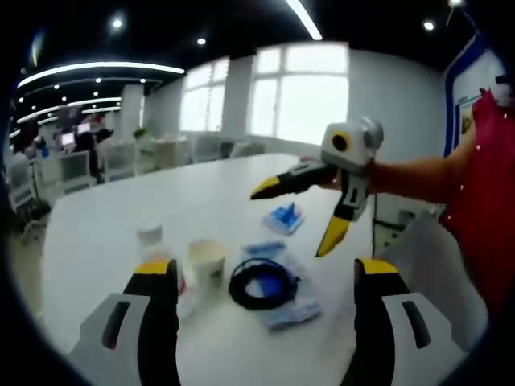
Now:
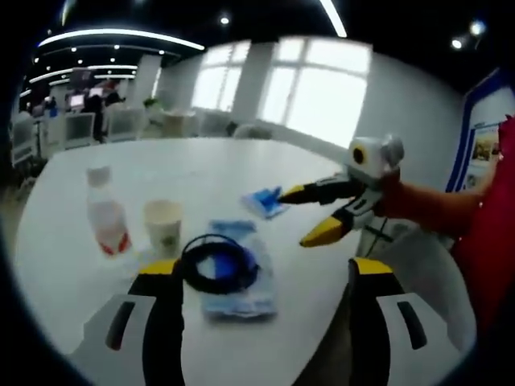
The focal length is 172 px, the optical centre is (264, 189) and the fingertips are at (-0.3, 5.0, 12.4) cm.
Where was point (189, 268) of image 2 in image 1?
[238, 291]
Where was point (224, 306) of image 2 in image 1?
[281, 317]
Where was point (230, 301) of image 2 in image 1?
[284, 311]
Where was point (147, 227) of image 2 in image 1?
[194, 268]
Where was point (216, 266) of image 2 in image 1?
[262, 286]
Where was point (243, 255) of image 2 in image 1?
[284, 272]
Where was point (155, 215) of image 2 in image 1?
[201, 255]
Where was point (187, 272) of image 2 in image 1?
[237, 295]
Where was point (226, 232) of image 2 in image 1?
[260, 254]
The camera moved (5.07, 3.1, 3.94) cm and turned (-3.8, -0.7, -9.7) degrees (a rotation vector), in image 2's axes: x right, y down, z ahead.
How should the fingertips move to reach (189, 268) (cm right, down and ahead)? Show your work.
In image 1: (238, 291)
Lens distortion: too large to triangulate
Depth: about 22.8 cm
Right of the camera: about -11.6 cm
Down from the camera: about 12.2 cm
From the fingertips = (right, down, depth) - fingertips = (-11.6, 12.2, 22.8) - (-0.3, 5.0, 12.4) = (-11.3, 7.2, 10.4) cm
Between the fingers? no
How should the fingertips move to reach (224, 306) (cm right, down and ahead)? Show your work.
In image 1: (281, 317)
Lens distortion: too large to triangulate
Depth: about 18.4 cm
Right of the camera: about -5.3 cm
Down from the camera: about 15.6 cm
From the fingertips = (right, down, depth) - fingertips = (-5.3, 15.6, 18.4) - (-0.3, 5.0, 12.4) = (-5.0, 10.6, 6.0) cm
Between the fingers? no
